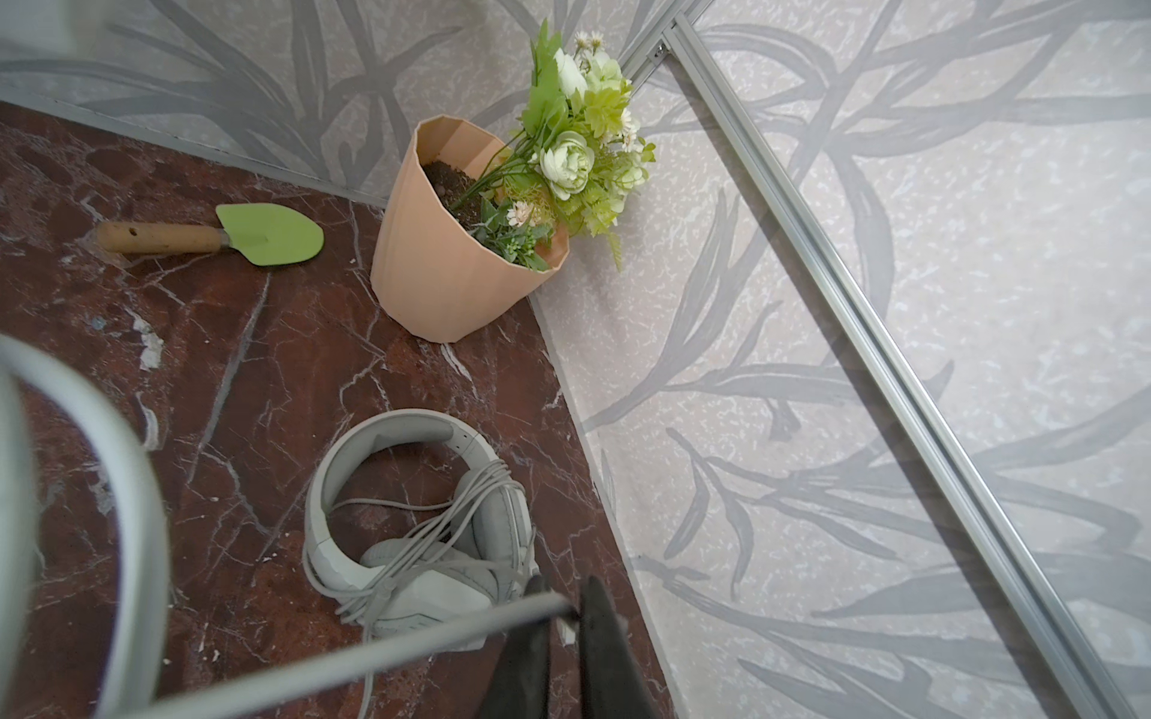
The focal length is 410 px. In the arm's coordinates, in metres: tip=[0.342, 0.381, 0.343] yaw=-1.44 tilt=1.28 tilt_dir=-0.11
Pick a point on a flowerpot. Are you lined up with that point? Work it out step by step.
Flowerpot: at (445, 286)
Going straight down, the gripper lands at: (257, 697)
Gap right in the picture ≈ 0.014 m
Gap up in the picture ≈ 0.314 m
Picture right, in the arm's axes = (cos(yaw), sin(yaw)) = (cos(-1.44), sin(-1.44)) = (0.130, -0.991)
Picture up, in the arm's axes = (-sin(yaw), cos(yaw)) = (0.991, 0.130)
Move = gap right * picture right + gap up * picture up = 0.014 * (0.130, -0.991) + 0.314 * (0.991, 0.130) = (0.313, 0.027) m
Target = tip + move = (0.342, 0.381) + (0.313, 0.027) = (0.655, 0.408) m
Length of the move = sqrt(0.313^2 + 0.027^2) = 0.314 m
Lined up (within 0.02 m)? 0.314 >= 0.02, so no
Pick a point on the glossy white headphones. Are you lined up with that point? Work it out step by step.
Glossy white headphones: at (461, 565)
Going straight down, the gripper lands at: (257, 697)
Gap right in the picture ≈ 0.091 m
Gap up in the picture ≈ 0.076 m
Picture right, in the arm's axes = (cos(yaw), sin(yaw)) = (cos(-1.44), sin(-1.44)) = (0.130, -0.991)
Picture up, in the arm's axes = (-sin(yaw), cos(yaw)) = (0.991, 0.130)
Move = gap right * picture right + gap up * picture up = 0.091 * (0.130, -0.991) + 0.076 * (0.991, 0.130) = (0.087, -0.080) m
Target = tip + move = (0.342, 0.381) + (0.087, -0.080) = (0.429, 0.301) m
Length of the move = sqrt(0.087^2 + (-0.080)^2) = 0.118 m
Lined up (within 0.02 m)? 0.118 >= 0.02, so no
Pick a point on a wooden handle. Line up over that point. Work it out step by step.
Wooden handle: at (133, 238)
Going straight down, the gripper lands at: (257, 697)
Gap right in the picture ≈ -0.214 m
Gap up in the picture ≈ 0.267 m
Picture right, in the arm's axes = (cos(yaw), sin(yaw)) = (cos(-1.44), sin(-1.44)) = (0.130, -0.991)
Picture up, in the arm's axes = (-sin(yaw), cos(yaw)) = (0.991, 0.130)
Move = gap right * picture right + gap up * picture up = -0.214 * (0.130, -0.991) + 0.267 * (0.991, 0.130) = (0.237, 0.247) m
Target = tip + move = (0.342, 0.381) + (0.237, 0.247) = (0.579, 0.628) m
Length of the move = sqrt(0.237^2 + 0.247^2) = 0.342 m
Already lined up (within 0.02 m)? 0.342 >= 0.02, so no
